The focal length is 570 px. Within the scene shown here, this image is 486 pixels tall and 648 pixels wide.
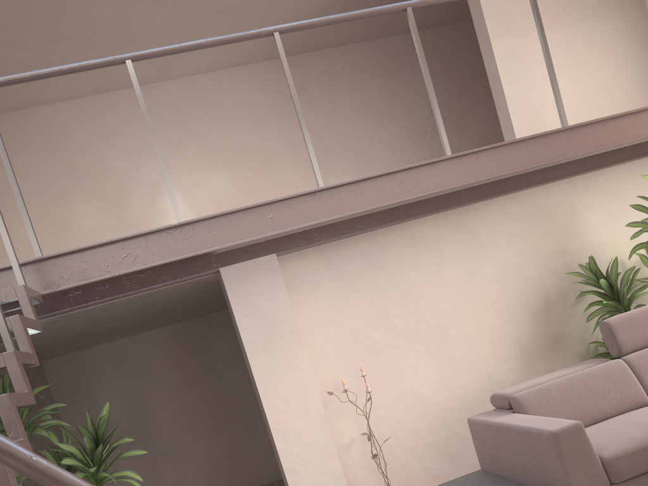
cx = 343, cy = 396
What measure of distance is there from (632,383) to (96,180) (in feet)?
16.6

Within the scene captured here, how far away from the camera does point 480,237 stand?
14.7ft

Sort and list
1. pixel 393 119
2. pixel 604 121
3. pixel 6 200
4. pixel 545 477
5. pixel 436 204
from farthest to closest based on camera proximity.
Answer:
pixel 393 119
pixel 6 200
pixel 436 204
pixel 604 121
pixel 545 477

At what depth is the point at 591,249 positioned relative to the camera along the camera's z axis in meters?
4.68

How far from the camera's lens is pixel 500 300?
453 cm

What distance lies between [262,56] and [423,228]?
2898mm

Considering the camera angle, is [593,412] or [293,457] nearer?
[593,412]

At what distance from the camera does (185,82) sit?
570 centimetres

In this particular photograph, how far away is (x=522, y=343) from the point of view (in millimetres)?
4576

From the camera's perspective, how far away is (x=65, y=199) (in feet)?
18.0

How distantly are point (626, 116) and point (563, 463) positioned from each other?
263cm

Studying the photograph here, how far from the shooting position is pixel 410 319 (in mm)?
4370

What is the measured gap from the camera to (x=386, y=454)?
14.3 ft

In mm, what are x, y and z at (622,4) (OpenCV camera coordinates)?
(2325, -3269, 4782)

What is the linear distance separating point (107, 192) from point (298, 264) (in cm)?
262

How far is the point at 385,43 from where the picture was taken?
6.12 metres

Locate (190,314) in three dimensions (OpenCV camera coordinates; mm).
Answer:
(-1563, -841, 5875)

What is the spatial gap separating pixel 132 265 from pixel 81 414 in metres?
3.42

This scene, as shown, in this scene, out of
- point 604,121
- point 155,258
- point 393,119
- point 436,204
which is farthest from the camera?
point 393,119

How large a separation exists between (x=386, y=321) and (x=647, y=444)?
203cm

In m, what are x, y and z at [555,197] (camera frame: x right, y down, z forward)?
(1.70, -1.59, 4.60)
